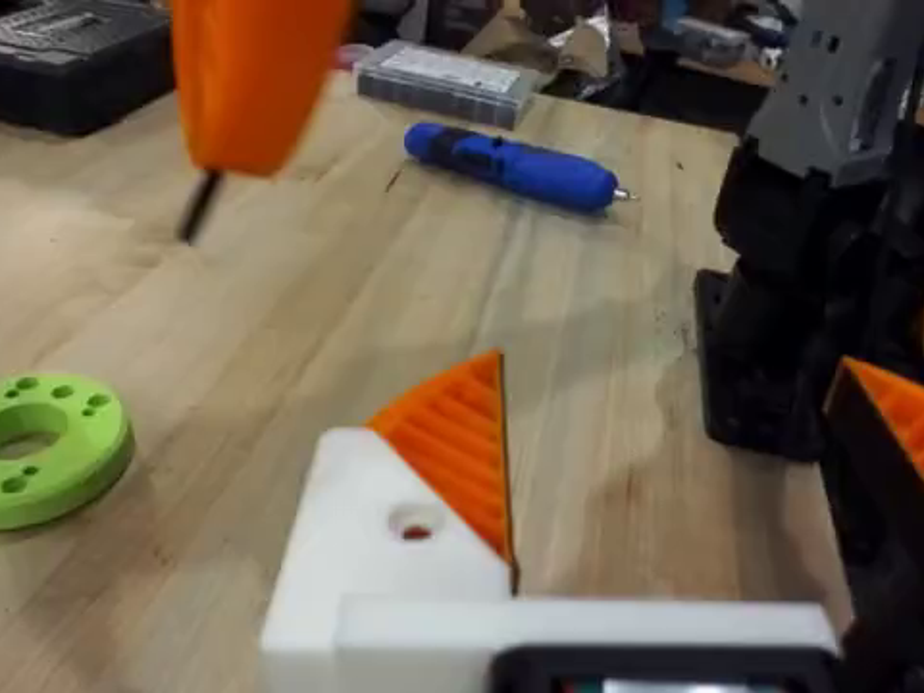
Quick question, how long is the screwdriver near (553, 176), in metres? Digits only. 0.226
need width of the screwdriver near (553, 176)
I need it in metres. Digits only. 0.043
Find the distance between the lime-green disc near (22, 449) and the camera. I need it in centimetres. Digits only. 34.3
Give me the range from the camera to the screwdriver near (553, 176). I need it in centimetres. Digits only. 62.8
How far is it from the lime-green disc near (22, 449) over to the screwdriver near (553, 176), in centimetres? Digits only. 44.9
